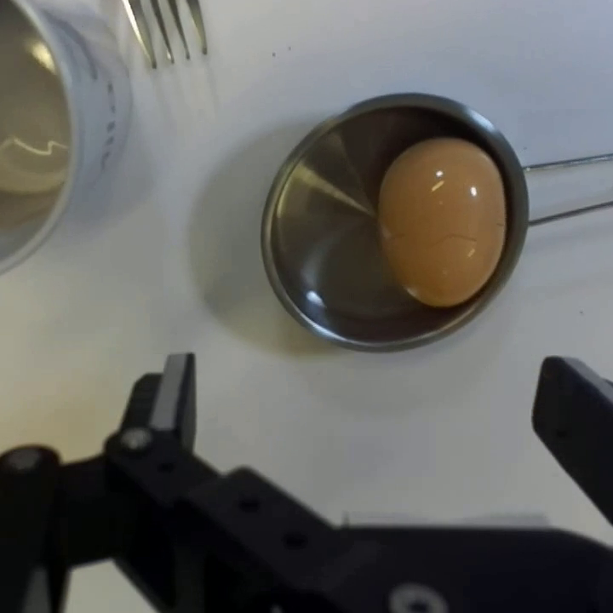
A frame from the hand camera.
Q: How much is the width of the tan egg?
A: 4.4 centimeters, roughly.
